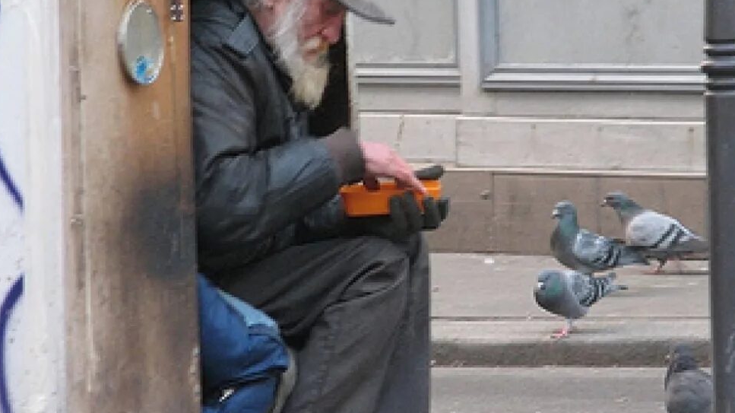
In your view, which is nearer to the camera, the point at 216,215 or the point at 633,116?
the point at 216,215

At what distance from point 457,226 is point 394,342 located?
12882 millimetres

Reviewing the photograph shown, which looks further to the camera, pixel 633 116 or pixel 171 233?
pixel 633 116

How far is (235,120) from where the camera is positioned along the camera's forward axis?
12.3m

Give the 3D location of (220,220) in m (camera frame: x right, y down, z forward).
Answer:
(-0.38, 0.04, 12.16)

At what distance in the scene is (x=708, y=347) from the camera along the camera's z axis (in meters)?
20.5

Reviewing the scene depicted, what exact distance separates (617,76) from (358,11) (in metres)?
13.0

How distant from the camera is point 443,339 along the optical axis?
845 inches

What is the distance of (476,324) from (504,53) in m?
4.38

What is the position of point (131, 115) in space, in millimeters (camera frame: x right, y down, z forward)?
(-579, -224, 11568)

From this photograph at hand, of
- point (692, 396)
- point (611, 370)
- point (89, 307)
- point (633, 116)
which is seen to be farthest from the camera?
point (633, 116)

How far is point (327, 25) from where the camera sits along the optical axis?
1294 cm

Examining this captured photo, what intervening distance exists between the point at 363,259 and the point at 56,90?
1.76 meters

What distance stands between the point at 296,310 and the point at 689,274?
1186 centimetres

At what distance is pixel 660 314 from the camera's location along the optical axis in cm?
2219

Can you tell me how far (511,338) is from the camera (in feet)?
70.4

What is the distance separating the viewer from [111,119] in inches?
452

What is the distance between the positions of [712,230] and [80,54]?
236cm

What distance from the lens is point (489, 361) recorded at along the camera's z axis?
21370mm

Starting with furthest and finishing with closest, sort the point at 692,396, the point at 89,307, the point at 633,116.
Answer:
the point at 633,116 → the point at 692,396 → the point at 89,307

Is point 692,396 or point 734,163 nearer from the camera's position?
point 734,163

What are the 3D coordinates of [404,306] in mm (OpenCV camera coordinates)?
(101, 271, 12851)

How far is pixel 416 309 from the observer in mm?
13054
